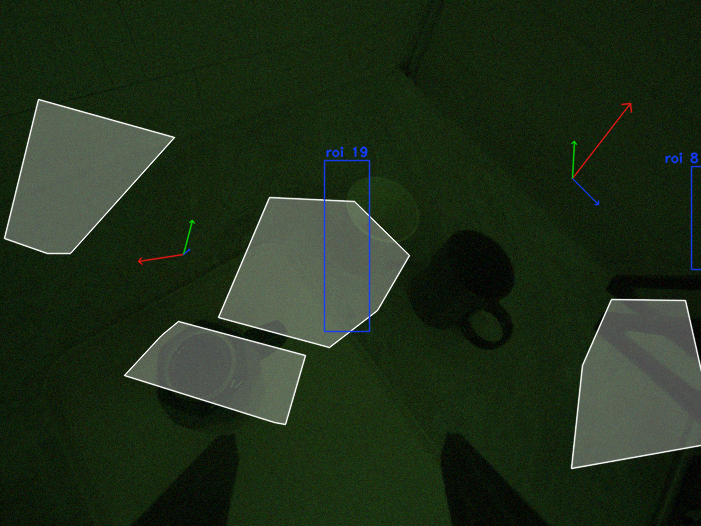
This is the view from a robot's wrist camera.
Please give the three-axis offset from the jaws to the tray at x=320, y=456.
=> 0.021 metres to the left / 0.192 metres down / 0.122 metres forward.
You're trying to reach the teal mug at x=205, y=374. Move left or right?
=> Left.
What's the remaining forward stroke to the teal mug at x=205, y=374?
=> 0.088 metres.
